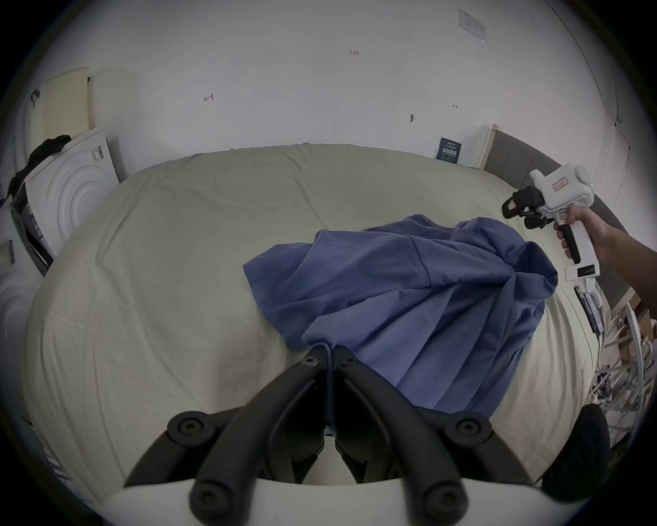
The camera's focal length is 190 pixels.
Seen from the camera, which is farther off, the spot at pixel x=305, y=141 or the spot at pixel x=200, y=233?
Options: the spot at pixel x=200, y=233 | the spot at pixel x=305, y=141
the spot at pixel x=305, y=141
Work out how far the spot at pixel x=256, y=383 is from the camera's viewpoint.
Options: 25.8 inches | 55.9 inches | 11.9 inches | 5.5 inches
5.5 inches
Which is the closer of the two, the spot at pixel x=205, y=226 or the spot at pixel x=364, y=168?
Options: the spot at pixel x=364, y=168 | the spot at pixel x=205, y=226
the spot at pixel x=205, y=226
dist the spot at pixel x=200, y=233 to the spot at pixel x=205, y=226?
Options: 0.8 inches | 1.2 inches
0.8 inches
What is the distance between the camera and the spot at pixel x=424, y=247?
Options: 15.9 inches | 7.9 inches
7.9 inches
